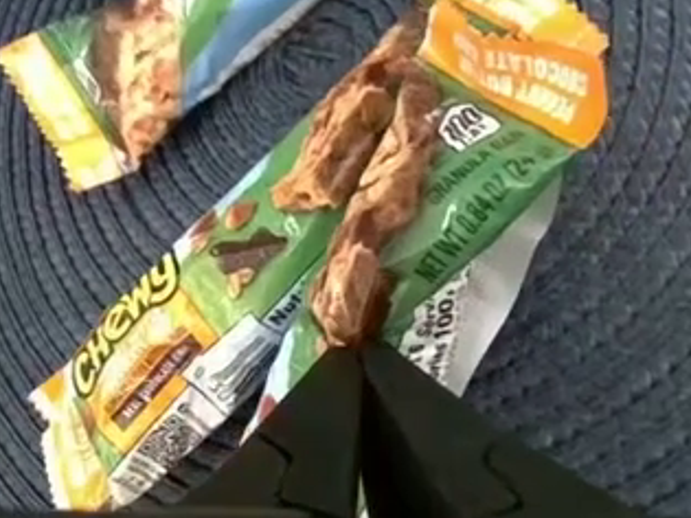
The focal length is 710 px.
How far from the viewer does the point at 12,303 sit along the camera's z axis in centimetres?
17.1

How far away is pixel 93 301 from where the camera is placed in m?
0.16

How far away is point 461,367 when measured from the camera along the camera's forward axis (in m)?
0.12

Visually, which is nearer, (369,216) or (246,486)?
(246,486)

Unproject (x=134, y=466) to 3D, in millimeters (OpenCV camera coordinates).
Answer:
(-43, 42, 140)

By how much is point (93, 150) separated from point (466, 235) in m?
0.09

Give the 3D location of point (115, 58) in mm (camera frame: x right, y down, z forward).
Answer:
(-52, -45, 155)

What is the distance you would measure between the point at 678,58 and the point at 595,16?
0.02 metres

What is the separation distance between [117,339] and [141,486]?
0.100 ft

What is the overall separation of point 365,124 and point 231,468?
0.248 ft

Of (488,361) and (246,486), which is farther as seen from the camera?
(488,361)

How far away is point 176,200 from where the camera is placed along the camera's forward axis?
163 mm

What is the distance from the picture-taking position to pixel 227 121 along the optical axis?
0.17 meters

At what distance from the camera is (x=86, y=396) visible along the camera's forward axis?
0.15 m

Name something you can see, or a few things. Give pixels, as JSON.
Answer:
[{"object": "green-and-orange bar", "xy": [336, 271]}]

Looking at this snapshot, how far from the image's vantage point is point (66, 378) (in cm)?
15.4

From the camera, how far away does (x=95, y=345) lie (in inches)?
5.90

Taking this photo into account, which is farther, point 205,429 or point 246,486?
point 205,429
